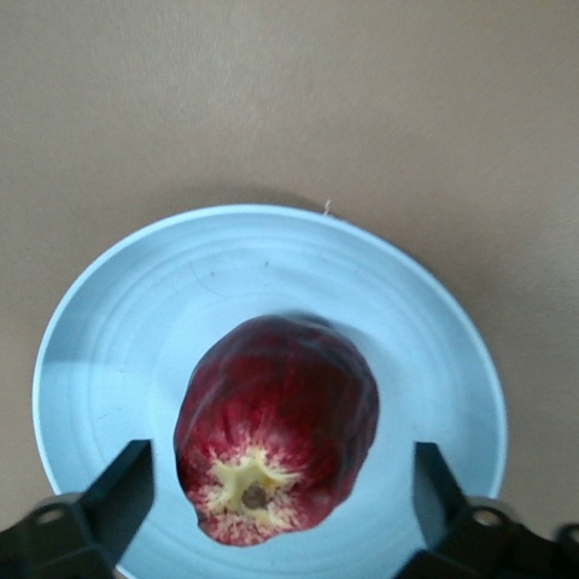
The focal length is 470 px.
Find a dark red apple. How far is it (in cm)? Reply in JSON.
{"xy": [275, 431], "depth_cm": 13.3}
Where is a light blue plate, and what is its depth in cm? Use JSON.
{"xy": [135, 322], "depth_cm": 20.7}
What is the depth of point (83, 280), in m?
0.189
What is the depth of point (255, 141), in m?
0.192
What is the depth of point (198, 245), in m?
0.190
